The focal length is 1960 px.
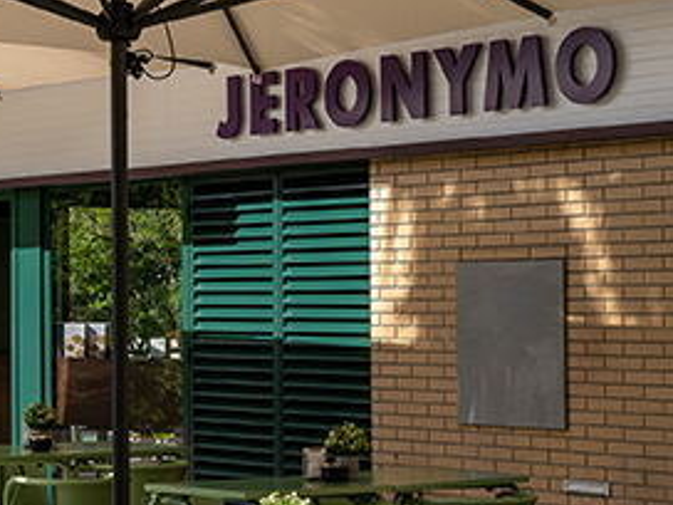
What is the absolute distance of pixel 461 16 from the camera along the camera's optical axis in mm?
8278

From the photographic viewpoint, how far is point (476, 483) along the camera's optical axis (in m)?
9.56

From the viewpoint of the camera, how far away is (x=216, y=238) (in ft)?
45.2

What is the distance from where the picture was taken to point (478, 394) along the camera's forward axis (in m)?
11.7

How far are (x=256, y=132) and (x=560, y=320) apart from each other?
2934 mm

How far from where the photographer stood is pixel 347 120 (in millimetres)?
12535

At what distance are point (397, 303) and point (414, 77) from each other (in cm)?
141

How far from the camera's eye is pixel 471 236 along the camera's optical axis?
11.8 meters

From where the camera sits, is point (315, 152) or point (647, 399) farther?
point (315, 152)

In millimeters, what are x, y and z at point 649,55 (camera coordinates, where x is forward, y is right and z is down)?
(10856, 1712, -1074)

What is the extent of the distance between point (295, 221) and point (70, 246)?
9.09 ft

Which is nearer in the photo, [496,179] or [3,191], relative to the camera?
[496,179]

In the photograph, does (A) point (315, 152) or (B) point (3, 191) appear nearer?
(A) point (315, 152)

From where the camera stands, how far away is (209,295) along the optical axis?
1384 cm

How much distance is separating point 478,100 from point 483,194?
0.57 meters

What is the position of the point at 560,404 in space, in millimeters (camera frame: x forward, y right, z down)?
(11256, 1284, 875)

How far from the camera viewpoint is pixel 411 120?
40.0 feet

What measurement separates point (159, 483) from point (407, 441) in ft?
9.51

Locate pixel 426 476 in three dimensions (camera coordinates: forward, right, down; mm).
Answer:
(9670, 447, 1110)

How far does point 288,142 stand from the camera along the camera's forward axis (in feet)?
42.8

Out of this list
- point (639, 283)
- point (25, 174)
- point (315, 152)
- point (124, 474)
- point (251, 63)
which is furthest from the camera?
point (25, 174)

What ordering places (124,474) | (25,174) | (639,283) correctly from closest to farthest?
(124,474), (639,283), (25,174)

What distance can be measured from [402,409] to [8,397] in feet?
16.9
